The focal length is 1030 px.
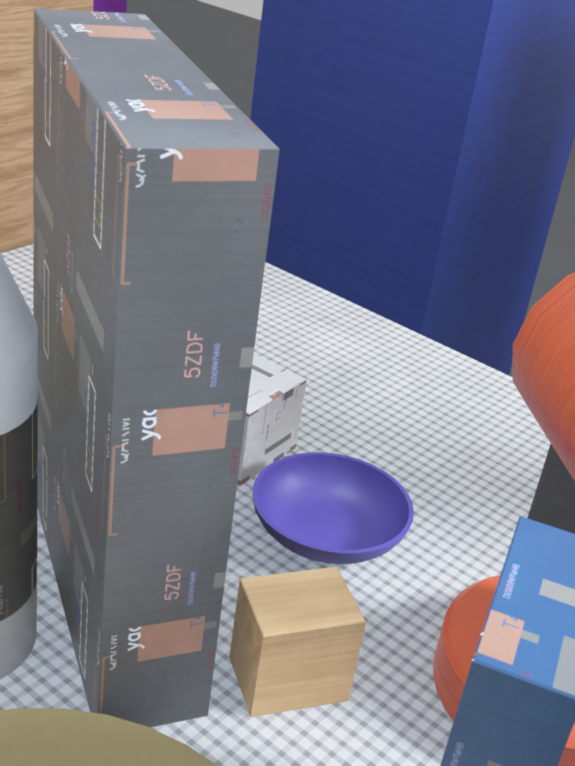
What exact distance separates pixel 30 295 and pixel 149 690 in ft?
1.560

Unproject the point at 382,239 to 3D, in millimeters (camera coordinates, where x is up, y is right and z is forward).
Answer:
(254, 168, 1816)

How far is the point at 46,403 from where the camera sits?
57.5 centimetres

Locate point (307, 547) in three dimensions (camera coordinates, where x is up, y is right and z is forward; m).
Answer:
(-0.096, 0.012, 0.606)

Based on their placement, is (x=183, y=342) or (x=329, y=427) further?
(x=329, y=427)

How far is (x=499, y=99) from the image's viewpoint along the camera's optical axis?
1.691 m

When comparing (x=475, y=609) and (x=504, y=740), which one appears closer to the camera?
(x=504, y=740)

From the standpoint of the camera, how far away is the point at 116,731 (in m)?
0.481

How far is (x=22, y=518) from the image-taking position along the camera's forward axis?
0.489 metres

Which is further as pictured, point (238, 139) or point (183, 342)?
point (183, 342)

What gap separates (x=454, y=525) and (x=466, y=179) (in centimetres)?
113.7

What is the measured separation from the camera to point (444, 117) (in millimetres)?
1659

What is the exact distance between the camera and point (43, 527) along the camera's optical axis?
628mm

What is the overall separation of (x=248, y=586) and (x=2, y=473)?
14.0 centimetres

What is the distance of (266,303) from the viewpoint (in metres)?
0.933

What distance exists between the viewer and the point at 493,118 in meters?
1.701

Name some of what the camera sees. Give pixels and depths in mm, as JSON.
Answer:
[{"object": "block", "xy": [295, 640], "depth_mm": 505}]

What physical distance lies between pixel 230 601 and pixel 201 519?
0.160 meters
